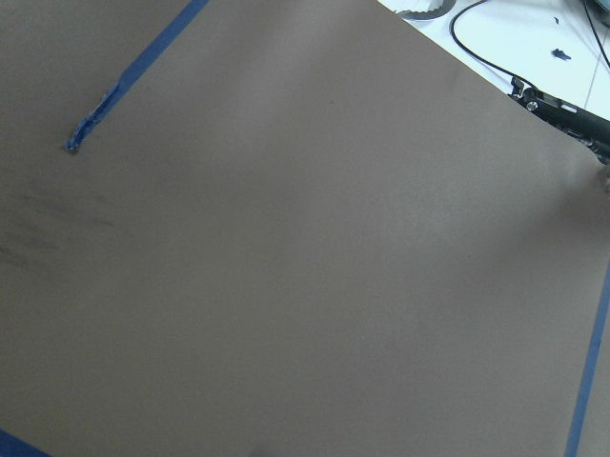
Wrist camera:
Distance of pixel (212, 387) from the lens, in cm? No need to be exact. 26 cm.
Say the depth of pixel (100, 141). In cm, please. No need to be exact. 27 cm.
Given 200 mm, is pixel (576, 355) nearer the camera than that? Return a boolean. False
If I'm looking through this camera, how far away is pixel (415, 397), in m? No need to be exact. 0.29 m.
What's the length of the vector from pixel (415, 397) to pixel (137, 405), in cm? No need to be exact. 17 cm.
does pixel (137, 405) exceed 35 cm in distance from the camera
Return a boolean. False
